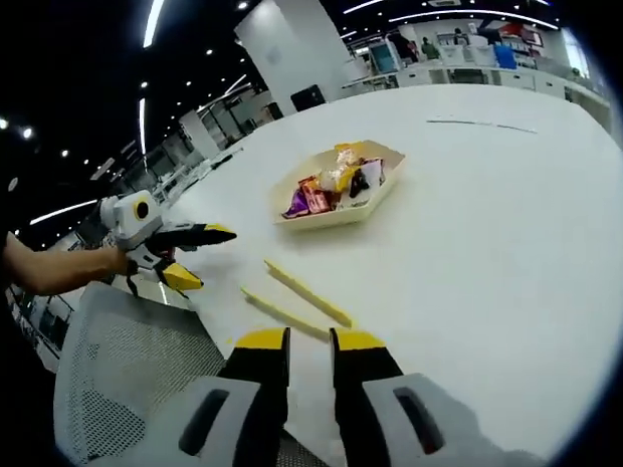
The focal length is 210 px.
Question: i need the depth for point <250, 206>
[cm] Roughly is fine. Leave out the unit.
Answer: 42

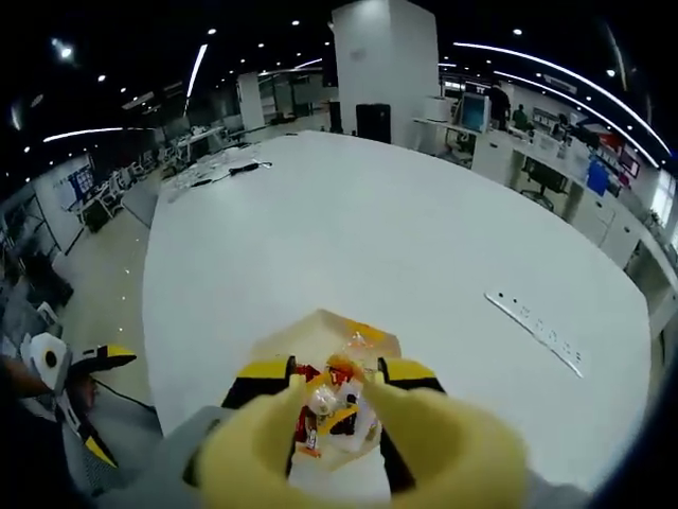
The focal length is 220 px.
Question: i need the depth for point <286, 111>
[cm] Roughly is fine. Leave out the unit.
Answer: 518

